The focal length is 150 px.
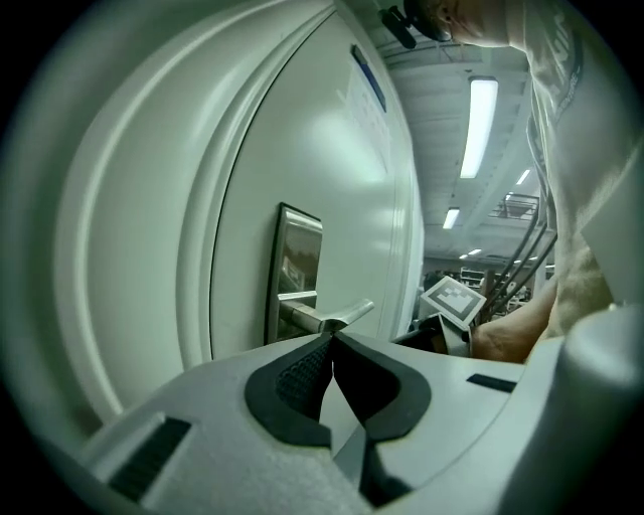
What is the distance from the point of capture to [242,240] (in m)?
0.131

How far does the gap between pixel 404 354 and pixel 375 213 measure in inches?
15.42

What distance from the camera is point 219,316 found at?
117 mm

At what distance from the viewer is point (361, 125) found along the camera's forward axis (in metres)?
0.302

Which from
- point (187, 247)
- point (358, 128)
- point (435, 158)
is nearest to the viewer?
point (187, 247)

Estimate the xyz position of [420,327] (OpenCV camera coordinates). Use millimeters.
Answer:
(105, 78, 143)

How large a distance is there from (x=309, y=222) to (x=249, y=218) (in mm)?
76

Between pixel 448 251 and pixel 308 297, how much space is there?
476.2cm

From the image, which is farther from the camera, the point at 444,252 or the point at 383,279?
the point at 444,252

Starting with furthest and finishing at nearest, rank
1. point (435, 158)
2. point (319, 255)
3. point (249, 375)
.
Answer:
point (435, 158), point (319, 255), point (249, 375)

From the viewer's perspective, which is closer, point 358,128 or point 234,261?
point 234,261

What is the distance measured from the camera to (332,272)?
0.845 ft

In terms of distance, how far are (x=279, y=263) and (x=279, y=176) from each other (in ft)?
0.317

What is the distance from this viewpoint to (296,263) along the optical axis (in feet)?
0.573

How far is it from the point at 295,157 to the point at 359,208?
0.189 meters

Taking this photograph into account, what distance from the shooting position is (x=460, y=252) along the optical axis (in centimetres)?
337.5

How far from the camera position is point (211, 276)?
112 millimetres

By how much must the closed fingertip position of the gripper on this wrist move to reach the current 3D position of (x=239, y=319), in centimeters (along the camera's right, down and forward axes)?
(-9.2, 0.8, 2.3)

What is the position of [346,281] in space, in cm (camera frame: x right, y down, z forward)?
(4.4, 4.8, 30.1)

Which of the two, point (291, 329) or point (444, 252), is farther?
point (444, 252)

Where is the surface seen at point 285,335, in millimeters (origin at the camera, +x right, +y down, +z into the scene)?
(-47, 93, 166)

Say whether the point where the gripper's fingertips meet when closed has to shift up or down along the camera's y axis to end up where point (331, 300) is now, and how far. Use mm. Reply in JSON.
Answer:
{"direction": "down", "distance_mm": 23}

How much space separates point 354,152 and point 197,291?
0.350 meters

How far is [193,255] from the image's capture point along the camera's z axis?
0.094 m

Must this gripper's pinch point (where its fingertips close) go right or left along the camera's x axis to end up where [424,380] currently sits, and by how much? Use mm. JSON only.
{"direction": "right", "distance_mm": 30}

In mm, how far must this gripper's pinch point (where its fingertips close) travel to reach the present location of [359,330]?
336

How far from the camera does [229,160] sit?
107mm
